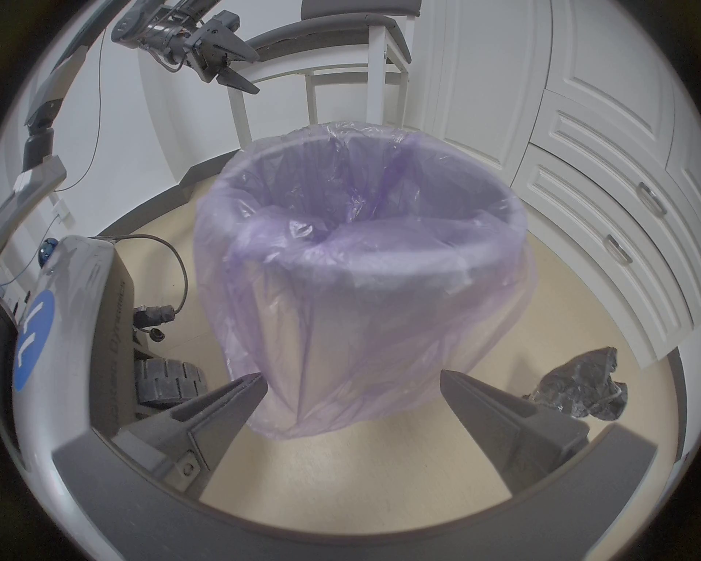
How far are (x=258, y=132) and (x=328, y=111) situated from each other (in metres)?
0.426

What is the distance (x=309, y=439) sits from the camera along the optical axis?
0.197 m

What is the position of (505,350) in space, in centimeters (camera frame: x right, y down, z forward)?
(27.2, 12.1, 26.3)

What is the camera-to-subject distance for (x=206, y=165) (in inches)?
29.98

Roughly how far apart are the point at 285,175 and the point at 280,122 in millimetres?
1049

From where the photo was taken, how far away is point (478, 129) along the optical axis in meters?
0.475

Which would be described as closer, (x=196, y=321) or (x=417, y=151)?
(x=417, y=151)

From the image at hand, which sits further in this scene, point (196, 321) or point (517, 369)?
point (196, 321)

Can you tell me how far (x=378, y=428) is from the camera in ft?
0.686

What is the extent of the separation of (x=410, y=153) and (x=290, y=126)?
1.075m

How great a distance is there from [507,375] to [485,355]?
56 millimetres

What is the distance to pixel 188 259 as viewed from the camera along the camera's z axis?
0.408 meters

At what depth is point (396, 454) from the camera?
18.6cm

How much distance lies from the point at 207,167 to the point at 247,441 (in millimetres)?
1196

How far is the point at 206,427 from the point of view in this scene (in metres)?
0.041

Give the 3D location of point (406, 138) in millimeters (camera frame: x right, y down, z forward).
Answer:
(63, -161, 179)

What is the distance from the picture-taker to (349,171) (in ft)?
0.675

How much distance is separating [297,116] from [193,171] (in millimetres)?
643

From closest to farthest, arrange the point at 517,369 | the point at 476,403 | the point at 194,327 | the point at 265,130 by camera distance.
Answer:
the point at 476,403, the point at 517,369, the point at 194,327, the point at 265,130

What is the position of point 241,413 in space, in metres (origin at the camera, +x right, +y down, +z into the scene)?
(-0.046, 0.056, 0.064)

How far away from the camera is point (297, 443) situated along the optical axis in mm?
194

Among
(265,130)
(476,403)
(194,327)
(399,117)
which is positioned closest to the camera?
(476,403)

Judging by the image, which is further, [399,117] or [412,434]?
[399,117]
